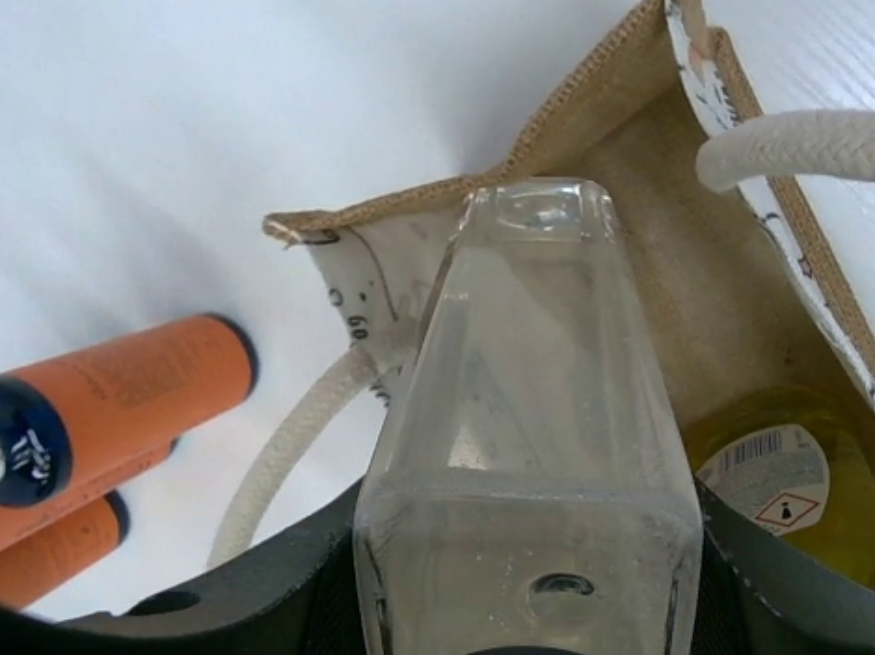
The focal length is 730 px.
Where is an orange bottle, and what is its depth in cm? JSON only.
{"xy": [51, 425], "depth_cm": 28.5}
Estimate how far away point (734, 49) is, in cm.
29.9
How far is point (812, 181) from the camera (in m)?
0.306
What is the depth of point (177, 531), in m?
0.453
